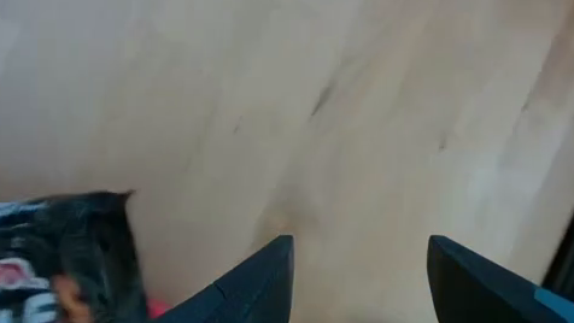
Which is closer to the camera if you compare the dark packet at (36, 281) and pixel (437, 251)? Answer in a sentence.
Between pixel (437, 251) and the dark packet at (36, 281), the nearer to the camera turns out to be pixel (437, 251).

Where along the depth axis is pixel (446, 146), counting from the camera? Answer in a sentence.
From the look of it, pixel (446, 146) is 260 mm from the camera.

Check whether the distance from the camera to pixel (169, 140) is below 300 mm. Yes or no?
yes

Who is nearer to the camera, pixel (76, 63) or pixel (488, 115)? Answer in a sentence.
Checking pixel (76, 63) against pixel (488, 115), the one with less depth is pixel (76, 63).

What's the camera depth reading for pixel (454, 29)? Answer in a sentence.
Pixel (454, 29) lies at roughly 252 mm from the camera.

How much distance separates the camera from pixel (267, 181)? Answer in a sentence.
The image puts pixel (267, 181) at a depth of 231 mm.

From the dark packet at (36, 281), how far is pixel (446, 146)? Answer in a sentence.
Measured point to point, the dark packet at (36, 281) and pixel (446, 146) are 236 mm apart.

